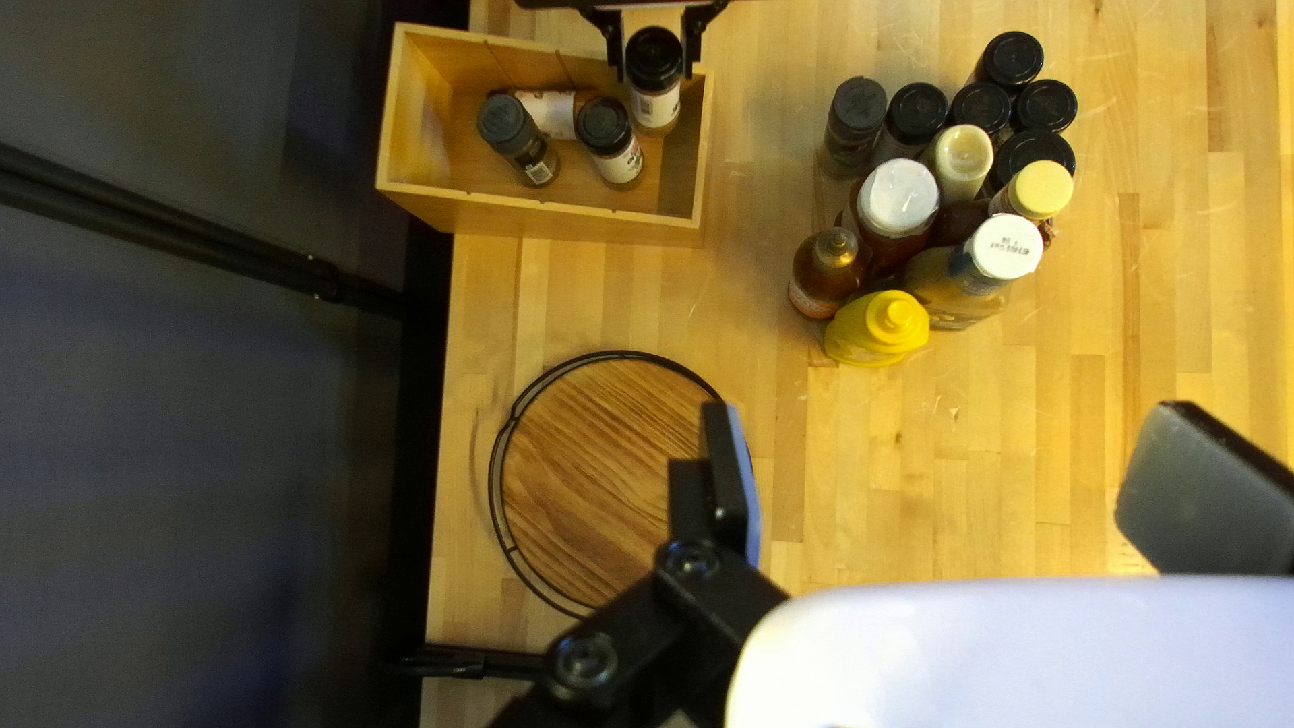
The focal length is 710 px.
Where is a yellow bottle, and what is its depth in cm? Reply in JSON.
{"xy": [878, 327], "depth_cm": 51.7}
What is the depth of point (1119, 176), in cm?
63.0
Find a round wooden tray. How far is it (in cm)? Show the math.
Pixel: (604, 420)
Opposite edges: (538, 594), (635, 352)
Apparent size = sqrt((635 - 538)^2 + (594 - 352)^2) = 261 px
Real size ≈ 24.0 cm
Depth = focal length * real size / apparent size = 710 * 24.0 / 261 = 65.3 cm
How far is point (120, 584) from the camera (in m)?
0.533
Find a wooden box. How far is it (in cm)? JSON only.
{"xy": [563, 208], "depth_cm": 60.8}
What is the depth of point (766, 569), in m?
0.647
